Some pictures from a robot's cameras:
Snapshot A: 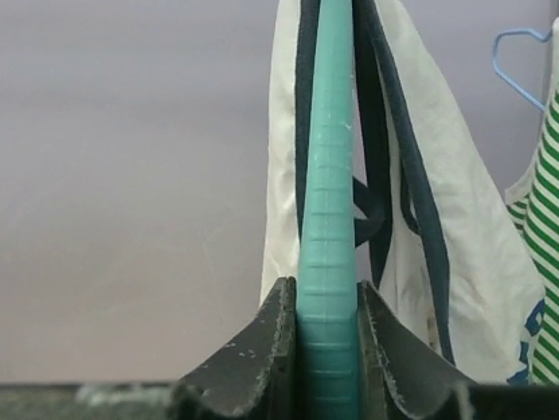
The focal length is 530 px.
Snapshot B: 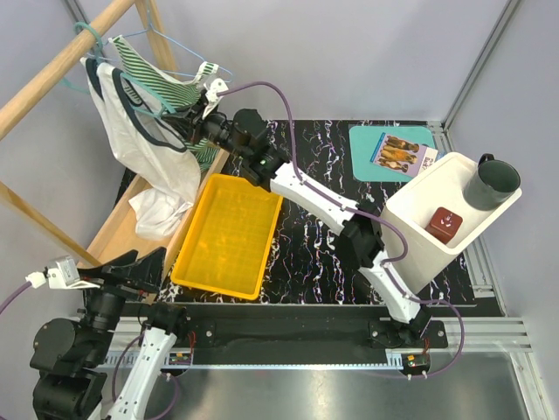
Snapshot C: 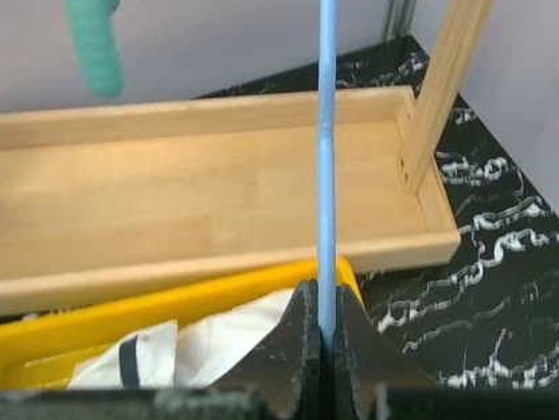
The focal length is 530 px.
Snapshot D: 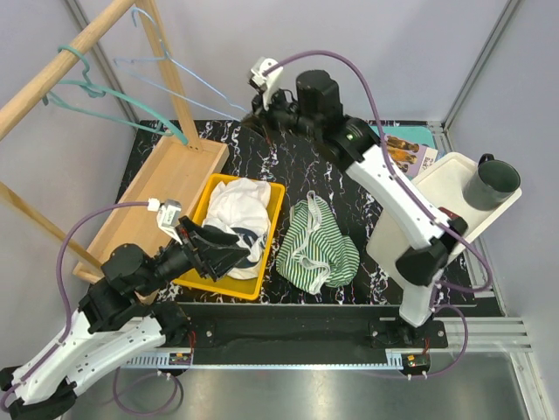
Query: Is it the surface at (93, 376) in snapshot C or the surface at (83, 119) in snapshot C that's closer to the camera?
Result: The surface at (93, 376) in snapshot C is in front.
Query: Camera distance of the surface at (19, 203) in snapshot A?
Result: 0.458 metres, roughly.
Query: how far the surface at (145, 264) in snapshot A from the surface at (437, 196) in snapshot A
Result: Close to 0.351 metres.
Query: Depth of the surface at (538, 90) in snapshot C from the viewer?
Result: The surface at (538, 90) in snapshot C sits about 0.611 metres away.
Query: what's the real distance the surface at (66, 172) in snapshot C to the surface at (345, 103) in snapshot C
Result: roughly 0.360 metres
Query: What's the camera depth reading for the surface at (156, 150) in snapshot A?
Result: Roughly 0.466 metres from the viewpoint.
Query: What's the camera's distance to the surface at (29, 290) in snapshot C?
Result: The depth is 0.540 metres.
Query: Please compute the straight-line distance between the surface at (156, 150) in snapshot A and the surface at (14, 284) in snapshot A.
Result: Around 0.174 metres.
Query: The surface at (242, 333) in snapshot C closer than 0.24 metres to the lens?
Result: no
